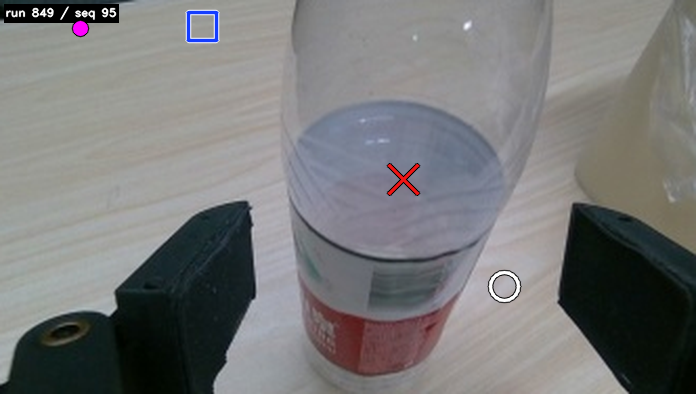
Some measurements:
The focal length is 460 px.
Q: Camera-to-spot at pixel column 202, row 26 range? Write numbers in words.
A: Sixteen inches.
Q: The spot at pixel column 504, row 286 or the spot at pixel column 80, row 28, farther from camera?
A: The spot at pixel column 80, row 28.
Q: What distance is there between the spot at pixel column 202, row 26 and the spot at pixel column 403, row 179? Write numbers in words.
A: Fourteen inches.
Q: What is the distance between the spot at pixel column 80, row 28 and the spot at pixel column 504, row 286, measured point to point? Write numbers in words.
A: Fifteen inches.
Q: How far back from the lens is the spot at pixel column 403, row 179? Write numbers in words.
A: Four inches.
